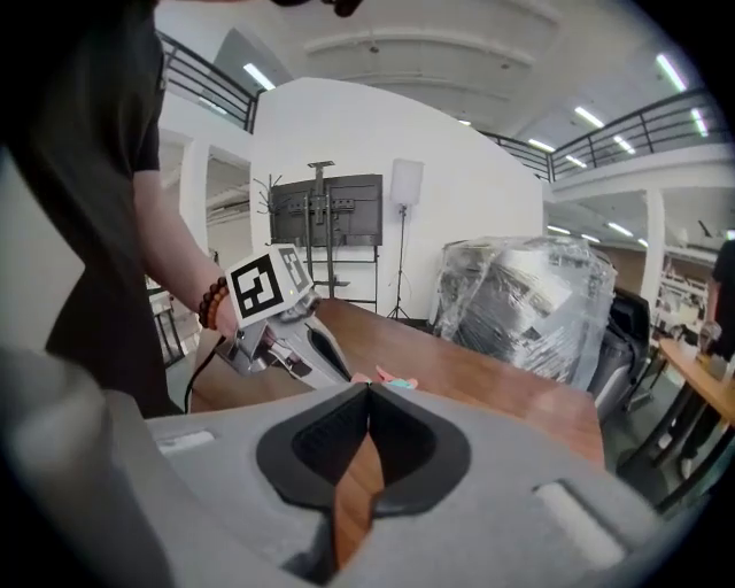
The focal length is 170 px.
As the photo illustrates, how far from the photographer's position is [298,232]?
5.157ft

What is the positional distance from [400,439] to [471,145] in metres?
2.429

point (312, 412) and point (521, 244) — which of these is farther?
point (521, 244)

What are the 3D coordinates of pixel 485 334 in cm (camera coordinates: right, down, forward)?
(38.7, 13.9, 51.4)

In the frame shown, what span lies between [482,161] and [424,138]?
69.5cm

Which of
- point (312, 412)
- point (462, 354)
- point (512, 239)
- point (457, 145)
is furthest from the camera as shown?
point (457, 145)

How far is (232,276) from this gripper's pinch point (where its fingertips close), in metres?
0.150

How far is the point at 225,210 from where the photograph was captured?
325.2cm

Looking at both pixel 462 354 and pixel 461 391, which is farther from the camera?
pixel 462 354

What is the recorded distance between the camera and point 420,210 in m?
1.598

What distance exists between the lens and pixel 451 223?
161.9 centimetres

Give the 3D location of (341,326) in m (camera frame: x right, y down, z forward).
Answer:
(-0.091, 0.108, 0.551)

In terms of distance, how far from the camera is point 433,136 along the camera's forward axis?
4.614 ft

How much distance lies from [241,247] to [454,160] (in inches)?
174.07

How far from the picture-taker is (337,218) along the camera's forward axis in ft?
4.984

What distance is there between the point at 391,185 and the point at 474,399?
162.6 centimetres

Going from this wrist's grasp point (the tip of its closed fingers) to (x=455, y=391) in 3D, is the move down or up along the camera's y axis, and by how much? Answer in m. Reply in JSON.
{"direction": "down", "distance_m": 0.136}

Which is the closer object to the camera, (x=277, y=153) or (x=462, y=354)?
(x=462, y=354)

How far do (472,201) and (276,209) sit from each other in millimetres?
2016

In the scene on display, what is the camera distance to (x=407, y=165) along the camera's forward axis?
4.162 feet

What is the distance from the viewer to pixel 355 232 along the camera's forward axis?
1.551m

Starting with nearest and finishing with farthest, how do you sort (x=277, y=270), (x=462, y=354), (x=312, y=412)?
(x=312, y=412) < (x=277, y=270) < (x=462, y=354)

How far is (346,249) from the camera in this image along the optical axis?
1688mm

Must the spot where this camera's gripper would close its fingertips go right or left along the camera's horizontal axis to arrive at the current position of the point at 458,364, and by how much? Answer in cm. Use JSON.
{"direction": "right", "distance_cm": 21.6}

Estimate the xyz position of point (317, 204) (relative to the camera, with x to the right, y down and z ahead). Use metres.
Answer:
(-0.468, -0.793, 1.429)

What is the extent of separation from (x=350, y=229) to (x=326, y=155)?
893 mm

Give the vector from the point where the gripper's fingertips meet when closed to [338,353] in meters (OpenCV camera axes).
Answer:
(-0.037, 0.031, 0.129)
